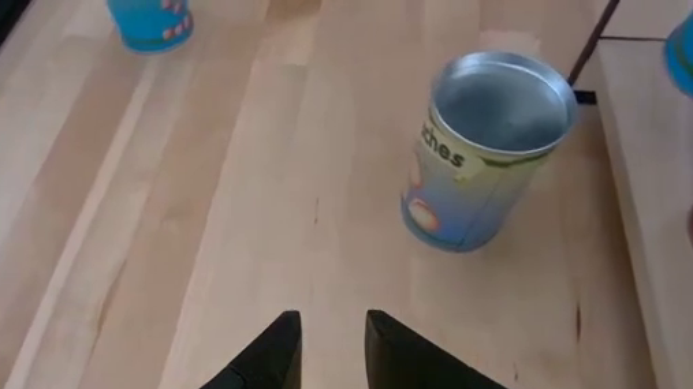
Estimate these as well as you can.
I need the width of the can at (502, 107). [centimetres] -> 6.0
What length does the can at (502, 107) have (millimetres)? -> 114
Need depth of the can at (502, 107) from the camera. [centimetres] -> 21.3
